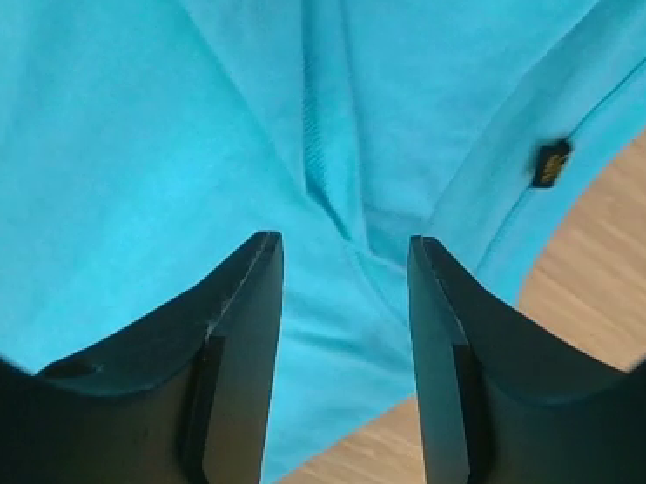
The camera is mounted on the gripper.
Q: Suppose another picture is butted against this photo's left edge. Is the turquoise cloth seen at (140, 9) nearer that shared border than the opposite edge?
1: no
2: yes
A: 2
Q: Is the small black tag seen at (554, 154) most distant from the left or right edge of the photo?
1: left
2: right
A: 1
